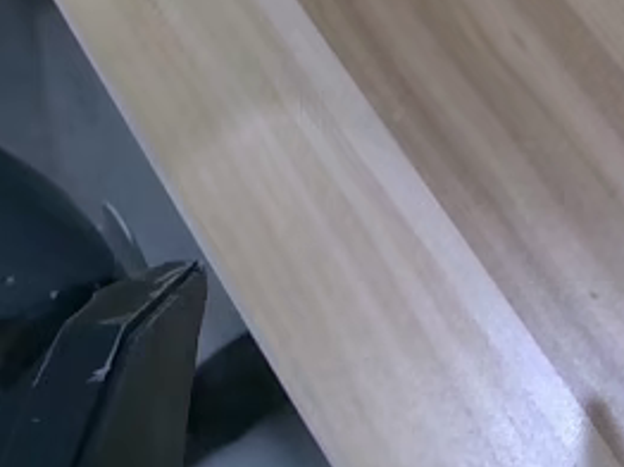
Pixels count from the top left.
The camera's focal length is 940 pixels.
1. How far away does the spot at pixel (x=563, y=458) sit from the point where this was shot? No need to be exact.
That's 199 millimetres.
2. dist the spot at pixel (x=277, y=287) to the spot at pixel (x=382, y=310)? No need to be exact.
Roughly 25 millimetres.
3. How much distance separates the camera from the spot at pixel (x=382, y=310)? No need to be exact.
Around 216 millimetres.
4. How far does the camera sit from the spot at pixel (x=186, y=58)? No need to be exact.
The camera is 243 millimetres from the spot at pixel (x=186, y=58).
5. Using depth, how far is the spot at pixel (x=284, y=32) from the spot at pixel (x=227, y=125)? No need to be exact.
Roughly 29 millimetres in a straight line.
